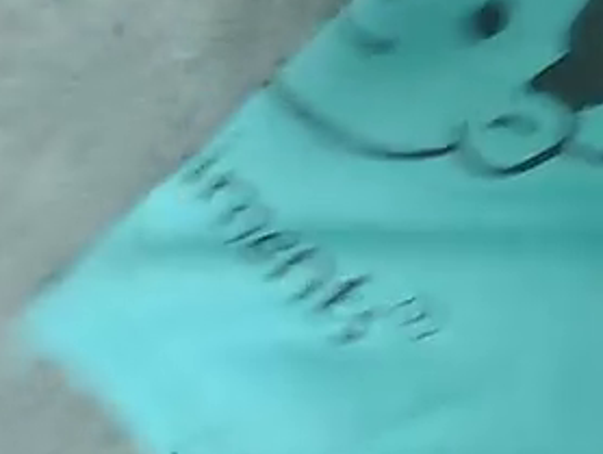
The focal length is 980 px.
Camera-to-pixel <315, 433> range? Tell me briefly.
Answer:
From where the picture was taken, pixel <315, 433> is about 26.5 cm away.
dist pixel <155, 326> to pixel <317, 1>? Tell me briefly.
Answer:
Pixel <155, 326> and pixel <317, 1> are 10.1 cm apart.
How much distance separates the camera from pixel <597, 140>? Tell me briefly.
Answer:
The z-distance from the camera to pixel <597, 140> is 25.0 cm.
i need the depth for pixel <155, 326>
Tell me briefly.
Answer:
Seen from the camera, pixel <155, 326> lies at a depth of 28.0 cm.
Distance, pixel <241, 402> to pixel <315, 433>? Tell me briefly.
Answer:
Pixel <241, 402> and pixel <315, 433> sit about 2.3 cm from each other.
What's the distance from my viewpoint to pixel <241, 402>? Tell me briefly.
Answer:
The depth of pixel <241, 402> is 27.2 cm.
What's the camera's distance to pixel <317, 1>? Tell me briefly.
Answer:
From where the picture was taken, pixel <317, 1> is about 27.5 cm away.
